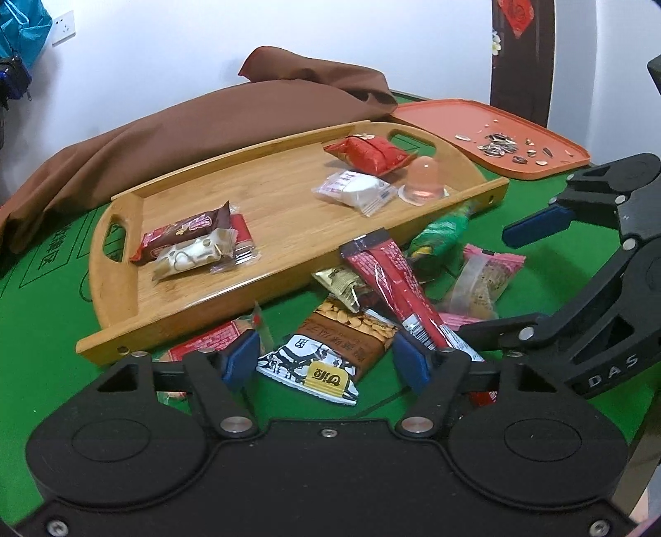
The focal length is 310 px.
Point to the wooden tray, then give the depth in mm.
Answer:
(269,194), 292 mm

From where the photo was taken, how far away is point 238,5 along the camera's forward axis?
64.8cm

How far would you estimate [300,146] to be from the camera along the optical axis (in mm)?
395

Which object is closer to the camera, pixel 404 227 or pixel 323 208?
pixel 404 227

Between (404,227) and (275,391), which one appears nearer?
(275,391)

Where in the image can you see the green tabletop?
[41,331]

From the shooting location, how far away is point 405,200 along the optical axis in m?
0.263

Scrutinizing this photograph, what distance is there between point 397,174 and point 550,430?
288 mm

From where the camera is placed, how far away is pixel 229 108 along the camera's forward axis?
438 mm

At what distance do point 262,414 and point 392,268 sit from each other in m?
0.106

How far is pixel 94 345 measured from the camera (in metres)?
0.141

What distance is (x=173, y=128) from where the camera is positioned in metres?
0.384

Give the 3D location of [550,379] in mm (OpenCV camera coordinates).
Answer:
(65, 35, 68)

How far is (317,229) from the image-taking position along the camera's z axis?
239 mm

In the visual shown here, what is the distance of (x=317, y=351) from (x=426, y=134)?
27.9 cm

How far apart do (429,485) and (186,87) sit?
0.993 metres

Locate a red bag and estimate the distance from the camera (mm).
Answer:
(368, 153), 286 mm

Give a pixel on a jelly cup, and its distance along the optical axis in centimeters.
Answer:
[424, 182], 25.3 centimeters

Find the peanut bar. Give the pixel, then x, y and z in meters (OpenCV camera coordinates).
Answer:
(331,351), at (0.001, 0.045, 0.149)

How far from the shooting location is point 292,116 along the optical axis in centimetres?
44.7

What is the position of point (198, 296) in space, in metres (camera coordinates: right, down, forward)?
(-0.076, 0.021, 0.167)

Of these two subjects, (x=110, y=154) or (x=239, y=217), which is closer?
(x=239, y=217)

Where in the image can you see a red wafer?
[207,343]
